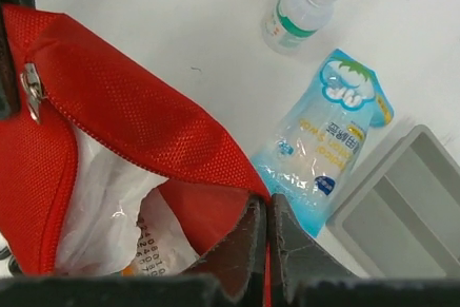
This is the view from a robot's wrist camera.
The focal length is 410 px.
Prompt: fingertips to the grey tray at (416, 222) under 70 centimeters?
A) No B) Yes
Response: B)

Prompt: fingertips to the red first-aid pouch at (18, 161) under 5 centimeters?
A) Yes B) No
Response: B)

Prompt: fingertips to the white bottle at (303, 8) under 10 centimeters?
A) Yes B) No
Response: B)

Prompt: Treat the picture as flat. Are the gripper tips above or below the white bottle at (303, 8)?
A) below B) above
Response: A)

